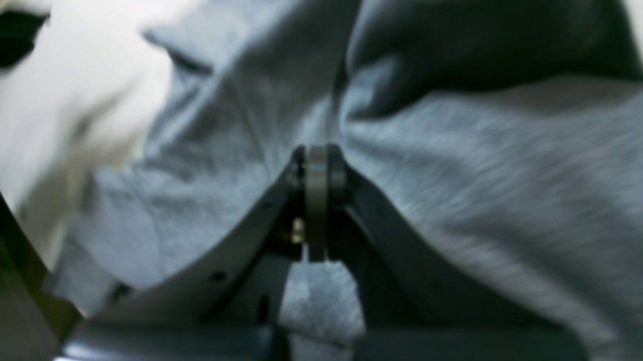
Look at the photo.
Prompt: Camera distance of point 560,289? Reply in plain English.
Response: 12.9 cm, roughly.

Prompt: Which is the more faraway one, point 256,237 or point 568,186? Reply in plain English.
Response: Point 568,186 is deeper.

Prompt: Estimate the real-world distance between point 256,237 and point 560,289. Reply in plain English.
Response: It's about 14.7 cm.

